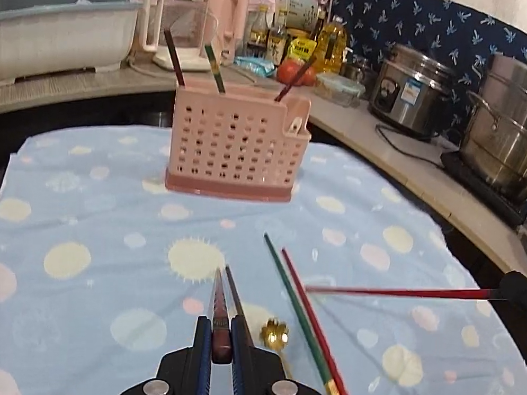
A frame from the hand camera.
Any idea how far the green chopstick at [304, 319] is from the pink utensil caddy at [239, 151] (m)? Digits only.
0.227
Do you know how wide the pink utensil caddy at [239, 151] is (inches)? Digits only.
7.1
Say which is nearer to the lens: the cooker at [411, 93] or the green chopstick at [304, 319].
green chopstick
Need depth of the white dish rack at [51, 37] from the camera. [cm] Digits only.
52.8
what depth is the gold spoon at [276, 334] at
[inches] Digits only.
11.2
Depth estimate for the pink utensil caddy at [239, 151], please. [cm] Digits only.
41.3
